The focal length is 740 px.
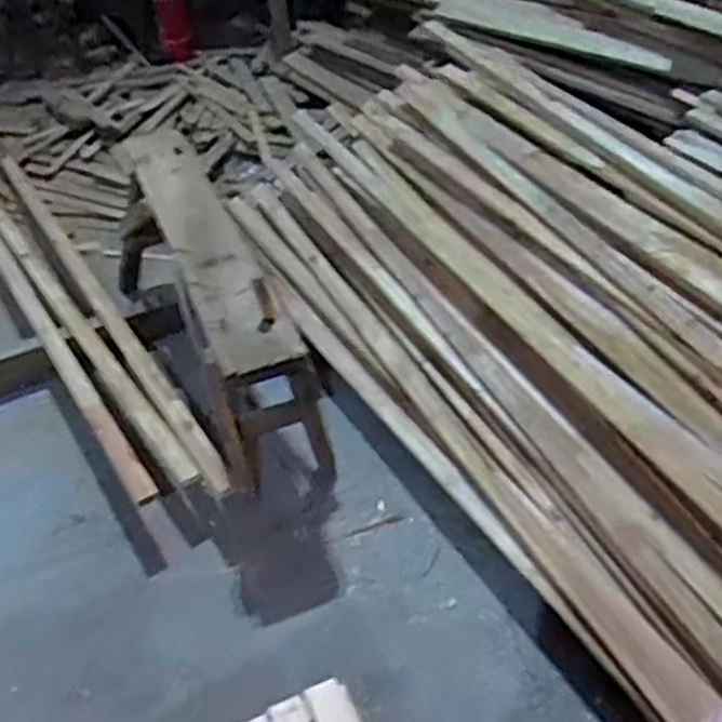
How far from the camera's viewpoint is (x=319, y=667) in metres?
1.311

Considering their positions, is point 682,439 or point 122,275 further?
point 122,275

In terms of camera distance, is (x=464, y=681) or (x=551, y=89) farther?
(x=551, y=89)

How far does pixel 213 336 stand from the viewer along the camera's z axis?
135.9 cm

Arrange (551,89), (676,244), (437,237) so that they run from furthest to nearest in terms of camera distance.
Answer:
1. (551,89)
2. (437,237)
3. (676,244)

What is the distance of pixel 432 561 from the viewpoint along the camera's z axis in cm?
147.5

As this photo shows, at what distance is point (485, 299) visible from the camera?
1.646 metres

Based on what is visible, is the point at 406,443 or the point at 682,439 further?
the point at 406,443

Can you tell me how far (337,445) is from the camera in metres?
1.642

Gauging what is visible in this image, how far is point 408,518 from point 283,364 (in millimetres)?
455

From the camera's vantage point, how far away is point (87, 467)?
1.752 metres

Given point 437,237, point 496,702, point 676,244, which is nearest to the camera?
point 496,702

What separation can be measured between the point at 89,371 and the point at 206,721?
2.916 ft

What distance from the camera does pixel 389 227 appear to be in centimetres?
197.8

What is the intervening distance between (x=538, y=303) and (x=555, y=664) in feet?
2.385

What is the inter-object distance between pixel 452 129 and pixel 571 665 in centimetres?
148.0

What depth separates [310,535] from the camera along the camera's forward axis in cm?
148.6

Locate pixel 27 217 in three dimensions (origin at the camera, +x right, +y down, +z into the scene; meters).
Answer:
(-1.179, -0.506, 2.614)

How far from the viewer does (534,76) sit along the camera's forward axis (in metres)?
2.232

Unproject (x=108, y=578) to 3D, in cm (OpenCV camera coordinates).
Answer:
(-51.5, 44.5, 150.9)

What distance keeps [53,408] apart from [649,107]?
5.798ft

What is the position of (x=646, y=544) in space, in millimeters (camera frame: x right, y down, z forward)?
(460, 295, 1189)

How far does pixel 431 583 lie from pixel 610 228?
0.871 meters
